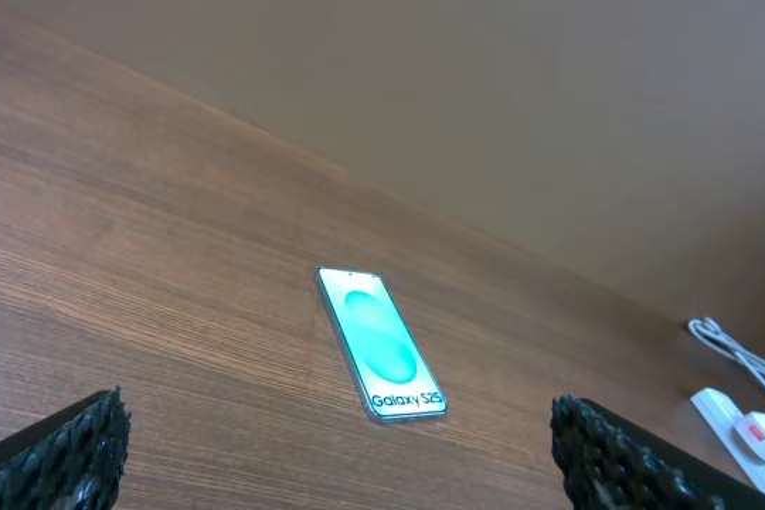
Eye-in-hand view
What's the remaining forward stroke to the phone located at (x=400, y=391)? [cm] About 19 centimeters along the axis.
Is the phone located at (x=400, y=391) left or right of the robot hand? For the phone located at (x=400, y=391), it's right.
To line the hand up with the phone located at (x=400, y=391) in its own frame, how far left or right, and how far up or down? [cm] You'd move 4 centimeters right and 16 centimeters down.
